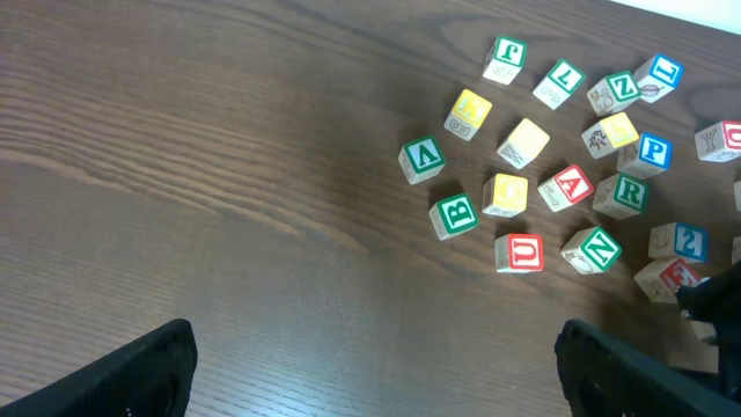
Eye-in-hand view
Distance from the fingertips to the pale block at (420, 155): 25.3 cm.
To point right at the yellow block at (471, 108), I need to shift 9.1 cm to the right and 0.3 cm up.
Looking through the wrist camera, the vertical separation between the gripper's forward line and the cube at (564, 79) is 2.6 cm up.
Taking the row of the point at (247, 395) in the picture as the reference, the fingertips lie above it.
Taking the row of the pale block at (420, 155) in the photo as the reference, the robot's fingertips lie below it.
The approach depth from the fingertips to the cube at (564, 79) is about 31.2 cm.
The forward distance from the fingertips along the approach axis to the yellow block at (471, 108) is 28.2 cm.
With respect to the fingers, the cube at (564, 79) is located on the right.
